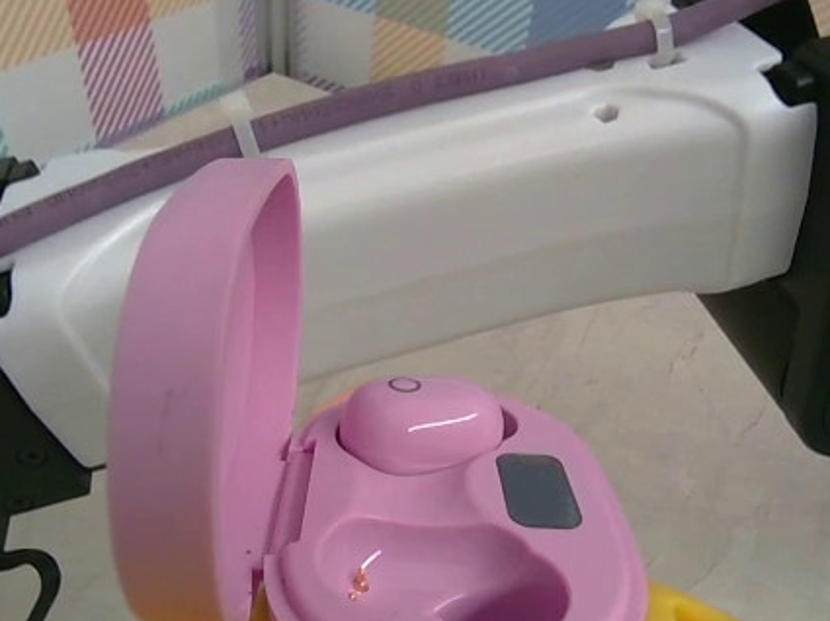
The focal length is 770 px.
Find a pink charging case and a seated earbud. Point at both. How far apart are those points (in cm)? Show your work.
Pink charging case: at (434, 538), depth ≈ 8.2 cm
Seated earbud: at (405, 424), depth ≈ 9.3 cm
Gap in the image plane ≈ 1.2 cm
Depth gap = 9.3 - 8.2 = 1.1 cm
Total distance = sqrt(gap in the image plane^2 + depth gap^2) = sqrt(1.2^2 + 1.1^2) = 1.6 cm
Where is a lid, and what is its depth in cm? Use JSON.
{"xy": [204, 372], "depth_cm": 5.5}
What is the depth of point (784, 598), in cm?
41.5
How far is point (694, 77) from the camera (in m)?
0.167
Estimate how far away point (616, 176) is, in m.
0.164
